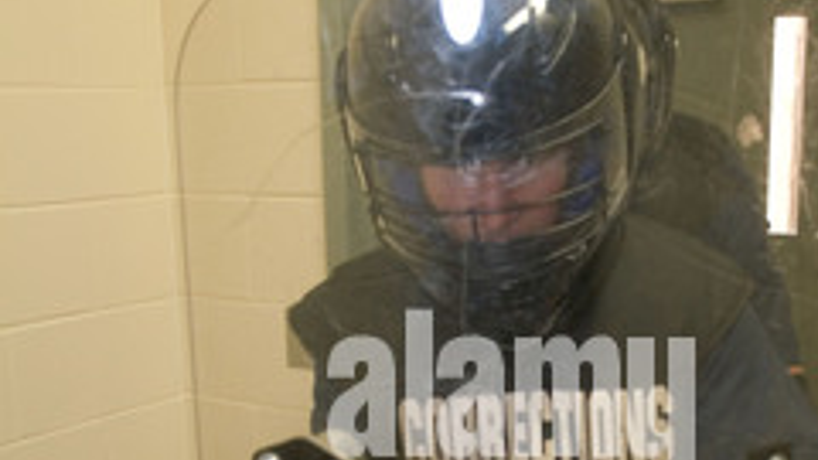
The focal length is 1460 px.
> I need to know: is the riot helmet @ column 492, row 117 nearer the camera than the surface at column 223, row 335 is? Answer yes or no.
Yes
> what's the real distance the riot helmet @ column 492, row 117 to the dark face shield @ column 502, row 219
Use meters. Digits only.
0.080
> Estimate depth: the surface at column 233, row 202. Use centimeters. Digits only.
124.7
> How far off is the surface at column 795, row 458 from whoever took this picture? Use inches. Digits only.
47.5
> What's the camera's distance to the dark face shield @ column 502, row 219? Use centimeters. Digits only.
112.3
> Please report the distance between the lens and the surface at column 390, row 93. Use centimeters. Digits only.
110.5
